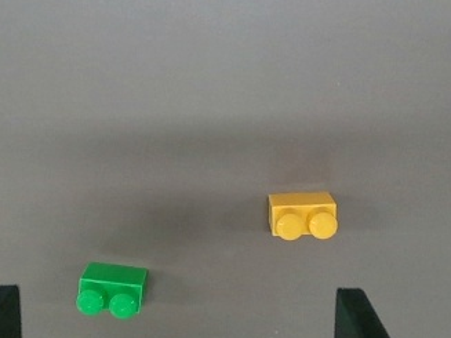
1. Sorting the green brick seen at (109, 287) and the orange-yellow block seen at (297, 214) by pixel row counted from the top, largest first, which ends up first in the list: the green brick seen at (109, 287) or the orange-yellow block seen at (297, 214)?
the green brick
2. Suppose the orange-yellow block seen at (297, 214) moved straight down the image without any sideways drift. Would it end up in the left half of the frame?
no
3. If the green brick seen at (109, 287) tows the orange-yellow block seen at (297, 214) behind it, which way is the pair heading in the image, left or right?
left
